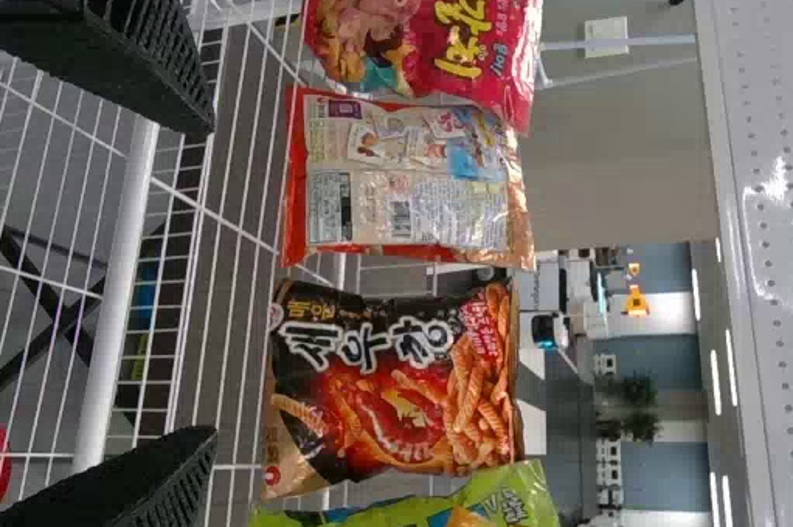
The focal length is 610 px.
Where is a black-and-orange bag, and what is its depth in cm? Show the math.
Location: (393, 391)
Opposite edges: (265, 389), (515, 388)
Span in the image = sqrt((515 - 265)^2 + (389 - 388)^2) = 250 px
Real span: about 18.9 cm
Distance from the camera = focal length * real span / span in the image = 610 * 18.9 / 250 = 46.1 cm
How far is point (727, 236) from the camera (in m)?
0.49
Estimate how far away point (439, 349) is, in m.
0.46
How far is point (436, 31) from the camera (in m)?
0.54
